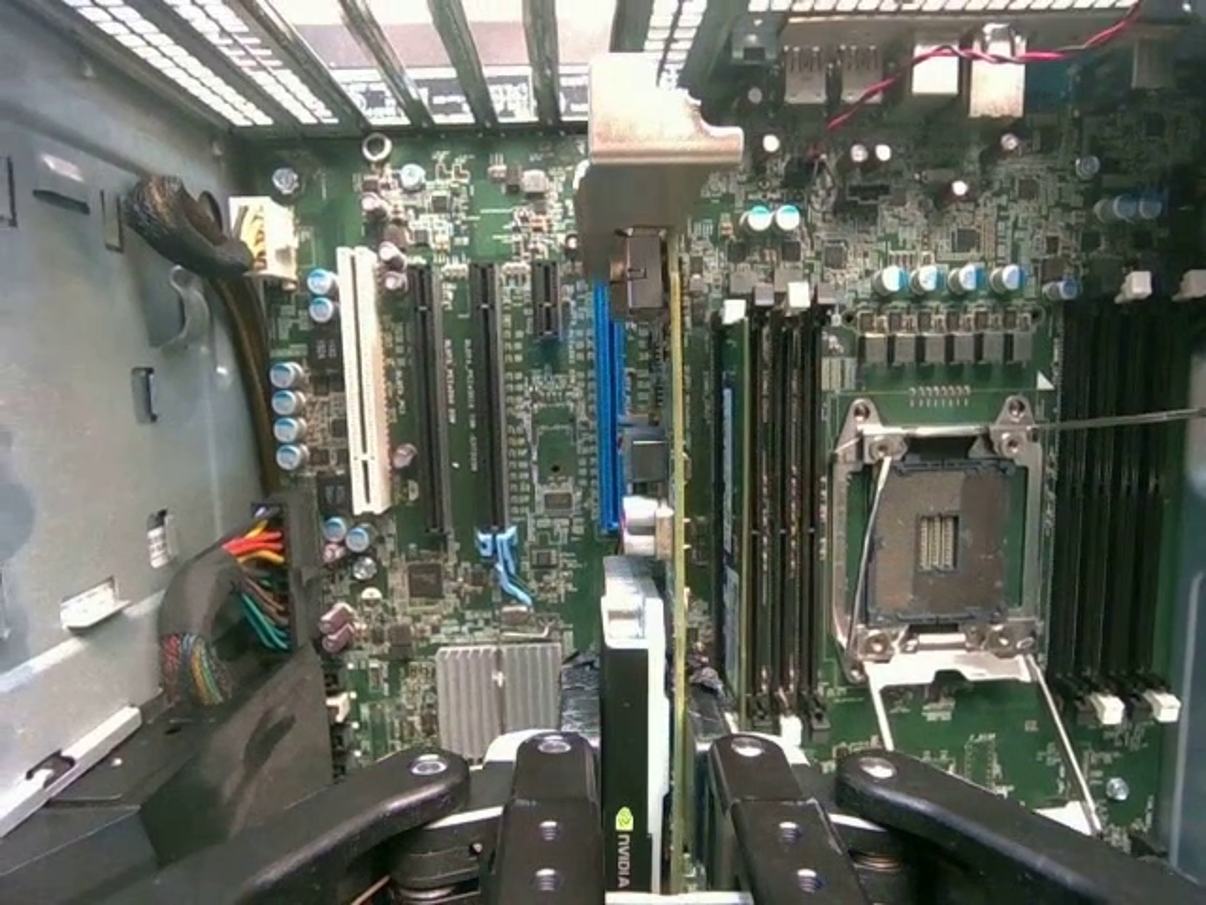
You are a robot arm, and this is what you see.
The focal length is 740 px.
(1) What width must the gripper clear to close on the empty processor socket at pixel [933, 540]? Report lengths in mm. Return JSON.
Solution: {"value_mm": 55}
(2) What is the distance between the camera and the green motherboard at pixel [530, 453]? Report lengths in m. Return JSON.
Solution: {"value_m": 0.257}
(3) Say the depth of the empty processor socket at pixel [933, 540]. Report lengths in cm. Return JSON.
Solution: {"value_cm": 26.4}
